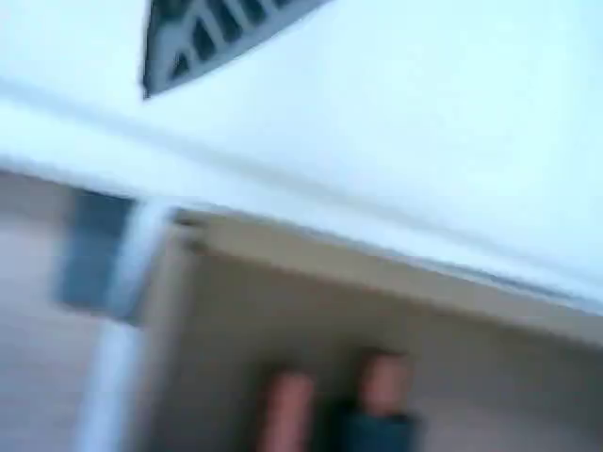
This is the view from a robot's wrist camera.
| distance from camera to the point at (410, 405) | 20.4 centimetres |
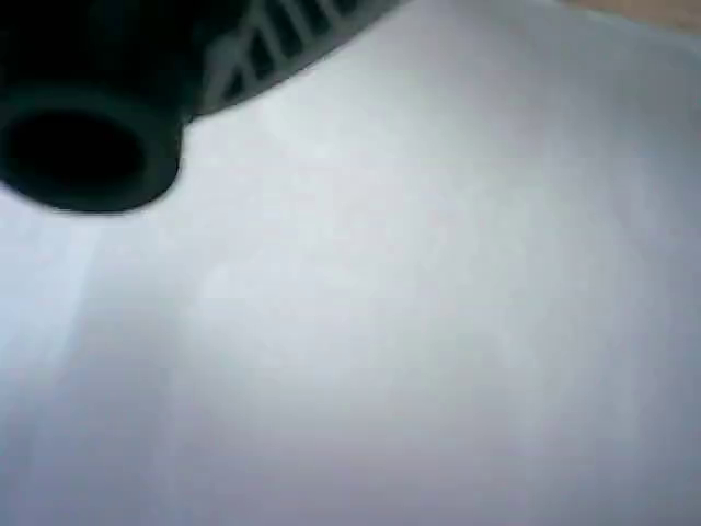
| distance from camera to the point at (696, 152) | 16.2 centimetres |
